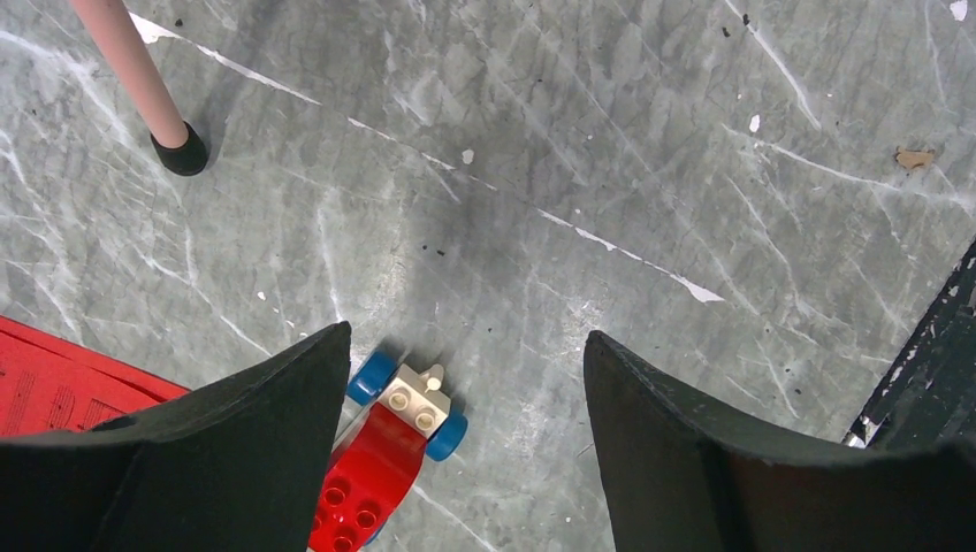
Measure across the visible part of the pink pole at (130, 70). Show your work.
True span ≈ 1.2 cm
Opposite edges: (119, 77), (150, 58)
Apparent span = sqrt((150 - 119)^2 + (77 - 58)^2) = 36 px
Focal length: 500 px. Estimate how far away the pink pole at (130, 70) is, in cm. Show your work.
Depth = focal length * true span / apparent span = 500 * 1.2 / 36 = 16.7 cm
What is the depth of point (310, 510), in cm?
11.8
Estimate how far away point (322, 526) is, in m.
0.206
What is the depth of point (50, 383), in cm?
26.2
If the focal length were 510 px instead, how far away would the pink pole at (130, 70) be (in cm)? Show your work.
Depth = focal length * true span / apparent span = 510 * 1.2 / 36 = 17.0 cm
